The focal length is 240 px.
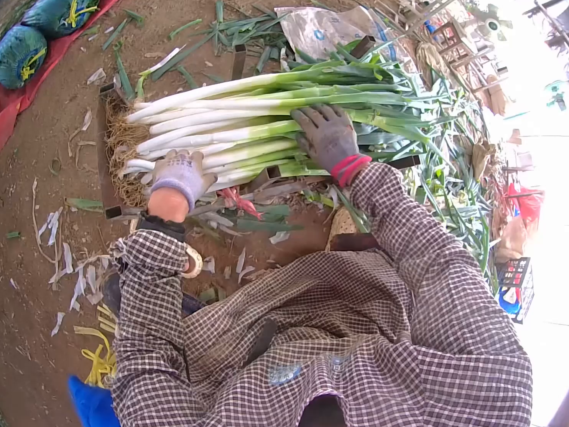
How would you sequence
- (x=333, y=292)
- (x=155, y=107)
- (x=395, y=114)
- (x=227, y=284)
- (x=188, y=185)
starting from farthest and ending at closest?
(x=227, y=284)
(x=333, y=292)
(x=395, y=114)
(x=155, y=107)
(x=188, y=185)

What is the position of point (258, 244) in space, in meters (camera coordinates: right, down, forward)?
(-0.089, 0.106, 0.794)

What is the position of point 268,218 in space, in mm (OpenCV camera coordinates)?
(-53, 17, 800)

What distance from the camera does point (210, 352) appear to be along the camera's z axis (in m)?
0.318

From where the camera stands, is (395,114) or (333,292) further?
(333,292)

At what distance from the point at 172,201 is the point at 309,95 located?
33.8cm

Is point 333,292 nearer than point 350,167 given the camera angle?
No

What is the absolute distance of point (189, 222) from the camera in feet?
2.323

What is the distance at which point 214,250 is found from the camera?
0.751m

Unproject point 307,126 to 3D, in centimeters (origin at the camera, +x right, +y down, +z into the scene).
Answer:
(4.1, -15.8, 40.6)

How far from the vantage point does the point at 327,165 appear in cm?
41.4

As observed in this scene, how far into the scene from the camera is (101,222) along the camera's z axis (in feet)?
2.059

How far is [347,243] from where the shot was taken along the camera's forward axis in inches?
29.96

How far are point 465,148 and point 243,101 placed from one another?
5.085 feet

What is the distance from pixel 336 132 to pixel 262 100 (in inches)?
6.49

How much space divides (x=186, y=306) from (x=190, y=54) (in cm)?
92.4

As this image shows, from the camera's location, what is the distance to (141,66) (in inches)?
26.45

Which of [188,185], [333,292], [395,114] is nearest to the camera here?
[188,185]

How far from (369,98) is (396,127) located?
0.136 metres

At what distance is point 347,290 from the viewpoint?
21.72 inches

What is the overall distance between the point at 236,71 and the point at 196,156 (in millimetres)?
276

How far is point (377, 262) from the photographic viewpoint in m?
0.534

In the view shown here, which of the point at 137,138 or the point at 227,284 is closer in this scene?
the point at 137,138
